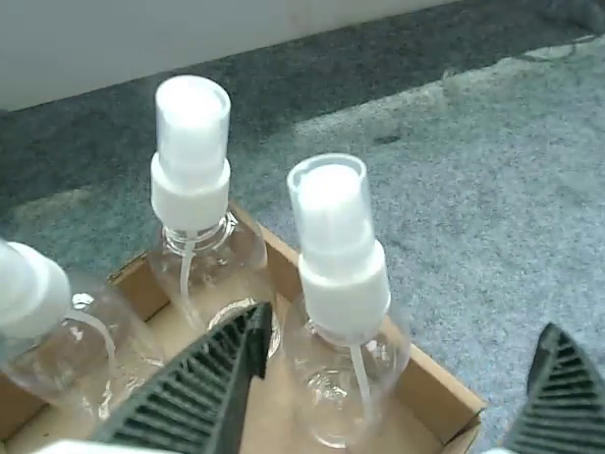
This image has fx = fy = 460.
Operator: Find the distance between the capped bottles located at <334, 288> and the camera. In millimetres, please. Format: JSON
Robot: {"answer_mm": 111}
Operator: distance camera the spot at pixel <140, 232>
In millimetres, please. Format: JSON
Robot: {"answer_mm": 277}
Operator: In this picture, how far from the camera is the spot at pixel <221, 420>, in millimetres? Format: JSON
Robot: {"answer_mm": 85}
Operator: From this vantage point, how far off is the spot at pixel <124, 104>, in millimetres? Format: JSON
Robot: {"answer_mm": 342}
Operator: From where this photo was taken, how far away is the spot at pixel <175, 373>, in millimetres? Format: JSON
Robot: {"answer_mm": 92}
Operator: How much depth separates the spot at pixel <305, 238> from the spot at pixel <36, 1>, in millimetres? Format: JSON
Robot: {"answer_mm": 183}
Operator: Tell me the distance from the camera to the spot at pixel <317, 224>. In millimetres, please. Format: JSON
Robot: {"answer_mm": 103}
